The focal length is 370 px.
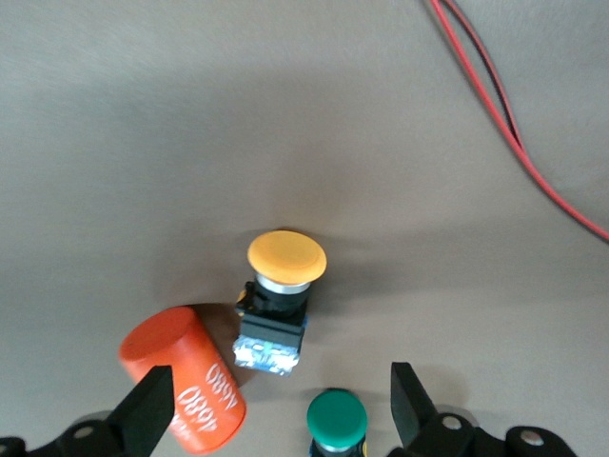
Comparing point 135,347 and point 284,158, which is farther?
point 135,347

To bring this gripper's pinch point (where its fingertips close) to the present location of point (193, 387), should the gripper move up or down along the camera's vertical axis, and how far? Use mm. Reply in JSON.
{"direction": "down", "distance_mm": 26}

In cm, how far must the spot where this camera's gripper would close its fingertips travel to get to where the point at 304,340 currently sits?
7.1

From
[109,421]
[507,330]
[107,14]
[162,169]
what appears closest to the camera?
[109,421]

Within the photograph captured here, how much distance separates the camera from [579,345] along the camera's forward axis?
0.694ft

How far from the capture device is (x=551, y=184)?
17.3cm

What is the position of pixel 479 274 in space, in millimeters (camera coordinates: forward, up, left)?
(199, -23, -93)

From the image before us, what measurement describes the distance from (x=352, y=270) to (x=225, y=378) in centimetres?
10.6

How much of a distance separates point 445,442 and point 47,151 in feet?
0.732

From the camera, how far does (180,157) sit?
0.616 ft

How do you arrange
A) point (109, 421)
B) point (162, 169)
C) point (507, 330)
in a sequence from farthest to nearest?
point (507, 330), point (162, 169), point (109, 421)

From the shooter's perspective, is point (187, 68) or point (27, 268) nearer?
point (187, 68)

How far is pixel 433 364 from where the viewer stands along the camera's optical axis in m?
0.230

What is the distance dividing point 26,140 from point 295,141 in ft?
0.470

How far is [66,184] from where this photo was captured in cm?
20.2

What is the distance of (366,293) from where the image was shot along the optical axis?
0.213m

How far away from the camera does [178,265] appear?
219 mm

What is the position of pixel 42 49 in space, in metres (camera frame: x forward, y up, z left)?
(0.171, 0.085, 0.124)

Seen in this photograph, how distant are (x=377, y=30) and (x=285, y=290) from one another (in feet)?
0.406

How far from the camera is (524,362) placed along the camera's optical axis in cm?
22.2

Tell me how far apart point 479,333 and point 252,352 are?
0.132 meters

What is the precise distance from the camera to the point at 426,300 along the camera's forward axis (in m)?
0.210

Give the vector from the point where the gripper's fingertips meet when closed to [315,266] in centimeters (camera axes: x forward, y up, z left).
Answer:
(1.7, 4.6, -1.4)

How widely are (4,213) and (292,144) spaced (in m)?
0.178

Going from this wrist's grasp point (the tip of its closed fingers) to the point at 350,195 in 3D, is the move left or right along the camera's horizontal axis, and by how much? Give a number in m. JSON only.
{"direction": "right", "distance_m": 0.032}

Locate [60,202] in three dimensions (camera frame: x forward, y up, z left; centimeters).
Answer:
(20.7, 1.7, 14.0)

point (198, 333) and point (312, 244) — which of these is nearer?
point (312, 244)
